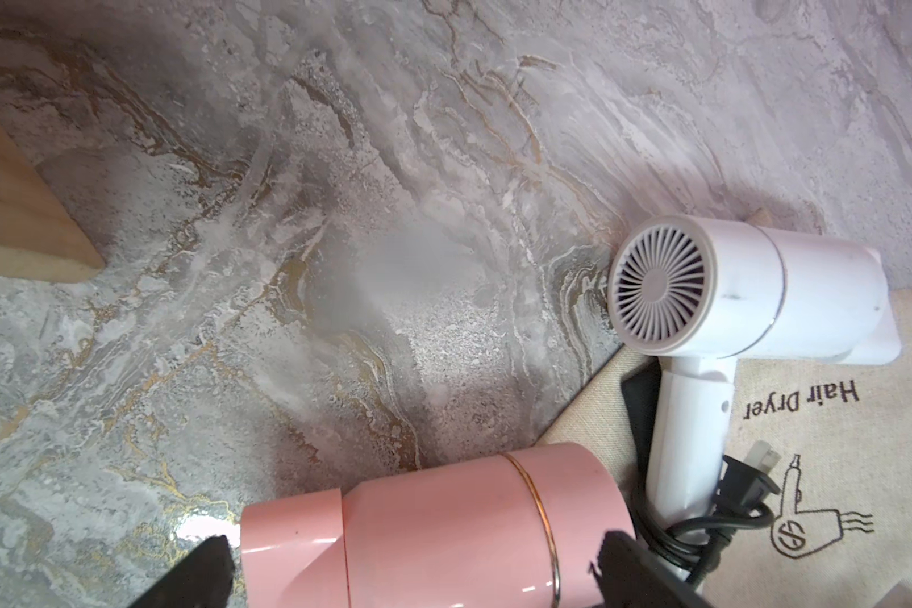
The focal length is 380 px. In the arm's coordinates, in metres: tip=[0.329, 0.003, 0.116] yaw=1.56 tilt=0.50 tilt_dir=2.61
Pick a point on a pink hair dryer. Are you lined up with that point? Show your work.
Pink hair dryer: pixel (449, 555)
Going straight down, the gripper lands at: (364, 433)
Gap right in the picture ≈ 0.024 m
Gap up in the picture ≈ -0.031 m
Picture right, in the arm's axes = (cos(yaw), sin(yaw)) = (cos(1.56), sin(1.56)) = (0.011, 1.000)
Picture up, in the arm's axes = (-sin(yaw), cos(yaw)) = (-1.000, 0.011)
Move = gap right × picture right + gap up × picture up = 0.024 × (0.011, 1.000) + (-0.031) × (-1.000, 0.011) = (0.031, 0.024) m
Target = tip + move = (0.329, 0.003) + (0.031, 0.024) = (0.360, 0.027) m
Length of the move = √(0.031² + 0.024²) = 0.039 m
Lined up (within 0.02 m)? 0.039 ≥ 0.02, so no
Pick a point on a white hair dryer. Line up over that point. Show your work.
White hair dryer: pixel (719, 290)
Going straight down, the gripper lands at: (364, 433)
Gap right in the picture ≈ 0.143 m
Gap up in the picture ≈ 0.065 m
Picture right, in the arm's axes = (cos(yaw), sin(yaw)) = (cos(1.56), sin(1.56)) = (0.011, 1.000)
Picture up, in the arm's axes = (-sin(yaw), cos(yaw)) = (-1.000, 0.011)
Move = gap right × picture right + gap up × picture up = 0.143 × (0.011, 1.000) + 0.065 × (-1.000, 0.011) = (-0.063, 0.144) m
Target = tip + move = (0.329, 0.003) + (-0.063, 0.144) = (0.266, 0.147) m
Length of the move = √((-0.063)² + 0.144²) = 0.157 m
Lined up before moving (within 0.02 m)? 0.157 ≥ 0.02, so no
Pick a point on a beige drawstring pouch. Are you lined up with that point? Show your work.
Beige drawstring pouch: pixel (802, 578)
Going straight down, the gripper lands at: (364, 433)
Gap right in the picture ≈ 0.285 m
Gap up in the picture ≈ -0.108 m
Picture right, in the arm's axes = (cos(yaw), sin(yaw)) = (cos(1.56), sin(1.56)) = (0.011, 1.000)
Picture up, in the arm's axes = (-sin(yaw), cos(yaw)) = (-1.000, 0.011)
Move = gap right × picture right + gap up × picture up = 0.285 × (0.011, 1.000) + (-0.108) × (-1.000, 0.011) = (0.111, 0.284) m
Target = tip + move = (0.329, 0.003) + (0.111, 0.284) = (0.440, 0.287) m
Length of the move = √(0.111² + 0.284²) = 0.305 m
Lined up (within 0.02 m)? 0.305 ≥ 0.02, so no
